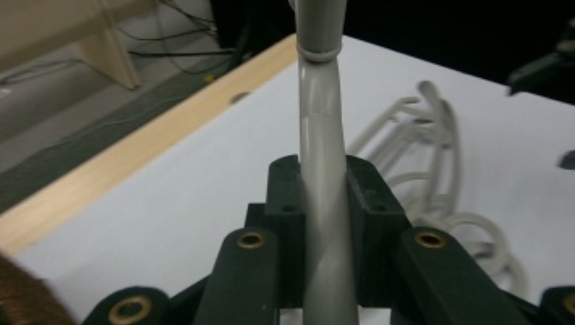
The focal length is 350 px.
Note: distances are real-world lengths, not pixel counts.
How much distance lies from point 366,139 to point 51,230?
40.3 centimetres

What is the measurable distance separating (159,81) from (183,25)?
380 millimetres

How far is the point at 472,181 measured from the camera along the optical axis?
0.413 m

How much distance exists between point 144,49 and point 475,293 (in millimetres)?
2200

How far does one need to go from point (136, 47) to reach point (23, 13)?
0.746m

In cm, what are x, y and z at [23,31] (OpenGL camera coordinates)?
(-98.1, 48.8, -130.0)

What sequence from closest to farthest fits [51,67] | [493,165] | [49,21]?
1. [493,165]
2. [49,21]
3. [51,67]

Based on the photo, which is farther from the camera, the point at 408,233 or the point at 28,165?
the point at 28,165

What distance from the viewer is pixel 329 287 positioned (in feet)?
0.268

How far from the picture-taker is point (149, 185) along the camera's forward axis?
0.438 meters

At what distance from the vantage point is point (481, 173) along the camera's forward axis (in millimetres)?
421

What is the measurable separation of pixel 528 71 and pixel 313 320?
0.958 ft

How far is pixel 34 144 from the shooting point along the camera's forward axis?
1510 mm

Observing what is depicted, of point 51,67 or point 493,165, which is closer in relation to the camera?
point 493,165

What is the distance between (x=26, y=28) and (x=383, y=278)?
5.448 ft

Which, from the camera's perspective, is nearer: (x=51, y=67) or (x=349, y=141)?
(x=349, y=141)

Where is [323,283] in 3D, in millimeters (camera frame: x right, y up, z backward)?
(8, -28, -82)

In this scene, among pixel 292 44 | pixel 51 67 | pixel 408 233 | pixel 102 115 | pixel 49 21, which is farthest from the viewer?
pixel 51 67

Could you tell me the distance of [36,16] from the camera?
1305 millimetres

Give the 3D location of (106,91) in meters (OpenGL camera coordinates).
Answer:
(-0.907, 0.357, -1.755)

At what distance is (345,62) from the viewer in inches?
23.60

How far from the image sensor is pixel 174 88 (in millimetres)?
1740

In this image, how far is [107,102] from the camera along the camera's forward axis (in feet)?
5.549
